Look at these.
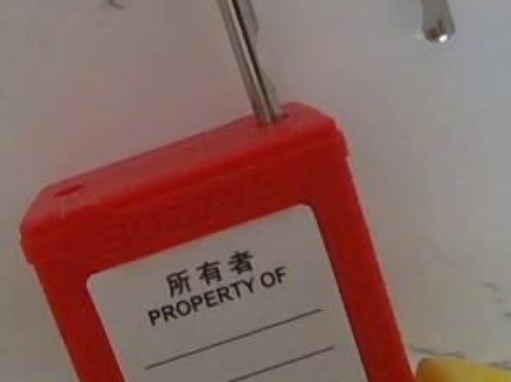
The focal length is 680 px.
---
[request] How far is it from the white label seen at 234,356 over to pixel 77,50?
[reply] In the real scene, the white label seen at 234,356 and pixel 77,50 are separated by 44 millimetres, point to point.
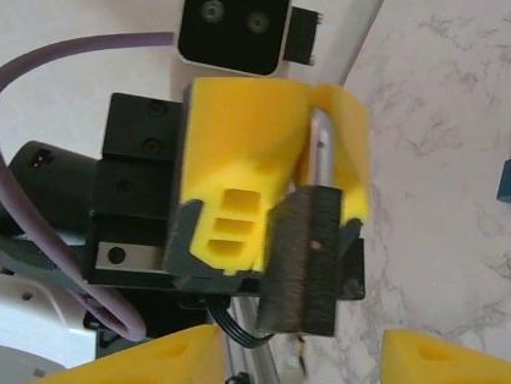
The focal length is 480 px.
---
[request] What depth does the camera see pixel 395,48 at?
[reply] The camera is separated from pixel 395,48 by 510 millimetres.
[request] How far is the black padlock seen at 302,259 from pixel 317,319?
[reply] The actual distance between the black padlock seen at 302,259 and pixel 317,319 is close to 11 millimetres.
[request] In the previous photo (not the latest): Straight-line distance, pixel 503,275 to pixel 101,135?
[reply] Measured in 3D, the distance from pixel 503,275 to pixel 101,135 is 64 millimetres.
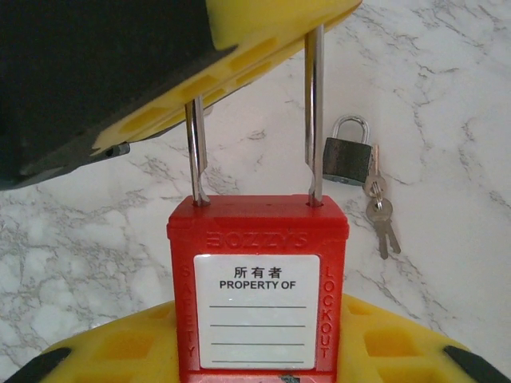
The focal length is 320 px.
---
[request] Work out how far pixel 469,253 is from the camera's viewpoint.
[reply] From where the picture was taken, pixel 469,253 is about 204 millimetres away.
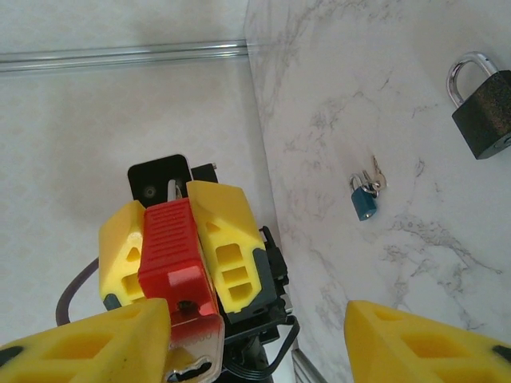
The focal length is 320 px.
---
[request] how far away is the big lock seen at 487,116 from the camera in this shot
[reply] The distance from the camera to the big lock seen at 487,116 is 144 millimetres.
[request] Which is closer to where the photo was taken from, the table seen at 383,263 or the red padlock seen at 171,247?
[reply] Of the table seen at 383,263 and the red padlock seen at 171,247, the one in front from the camera's view is the red padlock.
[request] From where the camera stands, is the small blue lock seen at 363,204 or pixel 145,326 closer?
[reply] Between the small blue lock seen at 363,204 and pixel 145,326, the one that comes first in depth is pixel 145,326.
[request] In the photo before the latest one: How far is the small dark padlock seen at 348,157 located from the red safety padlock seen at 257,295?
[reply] A string stretched from the small dark padlock seen at 348,157 to the red safety padlock seen at 257,295 would measure 165 millimetres.
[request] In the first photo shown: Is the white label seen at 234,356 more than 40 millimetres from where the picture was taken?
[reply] yes
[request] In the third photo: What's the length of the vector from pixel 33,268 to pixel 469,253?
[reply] The real-world distance between pixel 33,268 and pixel 469,253 is approximately 305 millimetres.
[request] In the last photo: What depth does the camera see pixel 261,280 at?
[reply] From where the picture was taken, pixel 261,280 is about 144 millimetres away.
